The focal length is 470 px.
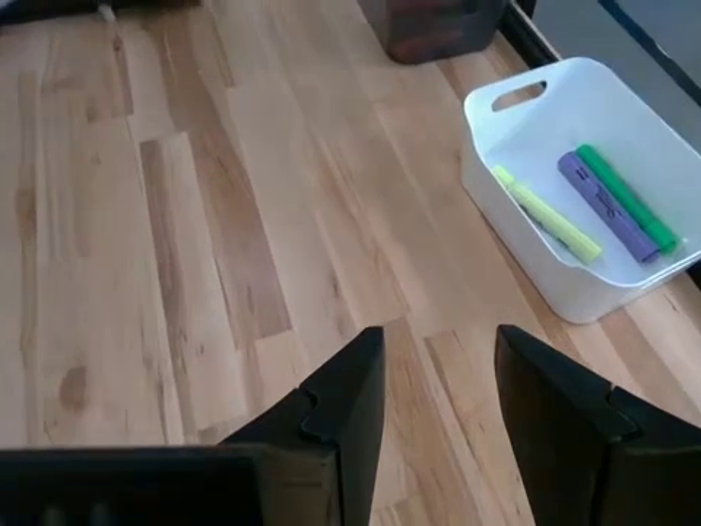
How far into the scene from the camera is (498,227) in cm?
38.3

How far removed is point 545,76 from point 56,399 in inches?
17.54

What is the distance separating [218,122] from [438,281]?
267mm

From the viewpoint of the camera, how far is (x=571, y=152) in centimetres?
40.7

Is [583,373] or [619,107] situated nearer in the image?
[583,373]

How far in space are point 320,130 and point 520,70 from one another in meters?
0.232

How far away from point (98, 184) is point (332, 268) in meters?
0.224

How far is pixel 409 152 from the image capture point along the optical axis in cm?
44.3

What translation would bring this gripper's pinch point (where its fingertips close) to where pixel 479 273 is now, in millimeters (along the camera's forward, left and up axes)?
(267, -83, 9)

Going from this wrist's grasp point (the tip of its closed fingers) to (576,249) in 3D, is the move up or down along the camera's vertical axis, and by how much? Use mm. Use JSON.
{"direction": "up", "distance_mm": 30}

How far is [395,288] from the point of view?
0.372 m

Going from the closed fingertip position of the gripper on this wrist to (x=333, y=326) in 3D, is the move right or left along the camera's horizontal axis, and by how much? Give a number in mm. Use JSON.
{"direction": "left", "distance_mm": 34}

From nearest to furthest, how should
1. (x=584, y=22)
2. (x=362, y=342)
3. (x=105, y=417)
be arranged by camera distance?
(x=362, y=342)
(x=105, y=417)
(x=584, y=22)

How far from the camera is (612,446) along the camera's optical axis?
2.13 inches

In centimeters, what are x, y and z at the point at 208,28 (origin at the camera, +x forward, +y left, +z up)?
(54.6, 15.9, 26.4)

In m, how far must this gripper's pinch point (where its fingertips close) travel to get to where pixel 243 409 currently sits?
0.256

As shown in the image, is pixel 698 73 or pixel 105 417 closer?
pixel 105 417

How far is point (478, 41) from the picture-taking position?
509 mm

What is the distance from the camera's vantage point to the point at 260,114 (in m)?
0.475

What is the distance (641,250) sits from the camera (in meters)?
0.360

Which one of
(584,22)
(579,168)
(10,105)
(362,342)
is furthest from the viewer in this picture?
(584,22)

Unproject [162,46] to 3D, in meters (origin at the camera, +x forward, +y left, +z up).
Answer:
(0.531, 0.202, 0.235)

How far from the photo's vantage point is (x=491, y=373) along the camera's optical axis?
0.334 metres

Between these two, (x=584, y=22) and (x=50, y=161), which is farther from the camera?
(x=584, y=22)

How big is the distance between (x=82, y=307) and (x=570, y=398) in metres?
0.388

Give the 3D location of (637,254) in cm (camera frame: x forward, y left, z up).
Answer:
(36.4, -23.6, 0.7)

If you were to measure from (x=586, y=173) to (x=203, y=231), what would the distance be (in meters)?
0.333
